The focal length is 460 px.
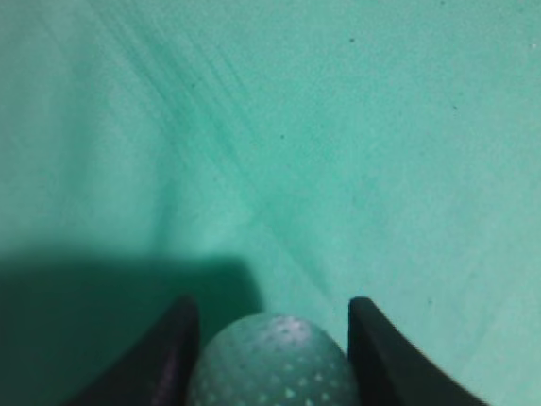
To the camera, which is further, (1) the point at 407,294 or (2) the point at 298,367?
(1) the point at 407,294

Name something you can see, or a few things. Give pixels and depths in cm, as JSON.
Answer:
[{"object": "ball", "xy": [277, 381], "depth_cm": 9.0}]

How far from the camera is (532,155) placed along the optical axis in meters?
0.171

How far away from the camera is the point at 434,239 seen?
0.167 meters

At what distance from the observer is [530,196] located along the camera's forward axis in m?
0.171

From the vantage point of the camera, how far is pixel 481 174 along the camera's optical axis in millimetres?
170

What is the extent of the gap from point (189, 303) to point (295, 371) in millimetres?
32

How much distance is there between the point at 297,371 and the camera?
9.2 cm

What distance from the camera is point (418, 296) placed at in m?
0.165

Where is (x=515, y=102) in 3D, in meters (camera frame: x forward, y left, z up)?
(0.171, -0.090, 0.037)

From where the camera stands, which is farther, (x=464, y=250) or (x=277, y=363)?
(x=464, y=250)

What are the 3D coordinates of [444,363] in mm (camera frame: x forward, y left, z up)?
(163, -60, -56)

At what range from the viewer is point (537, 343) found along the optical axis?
164 mm

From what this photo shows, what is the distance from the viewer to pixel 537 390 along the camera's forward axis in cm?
16.2

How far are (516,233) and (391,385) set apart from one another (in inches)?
4.51

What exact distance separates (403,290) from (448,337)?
2.2cm
